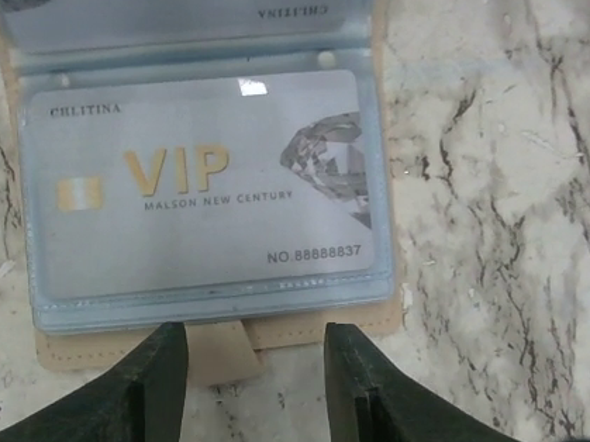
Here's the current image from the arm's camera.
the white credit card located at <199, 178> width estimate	2 in
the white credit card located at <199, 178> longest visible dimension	4 in
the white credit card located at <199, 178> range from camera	7 in
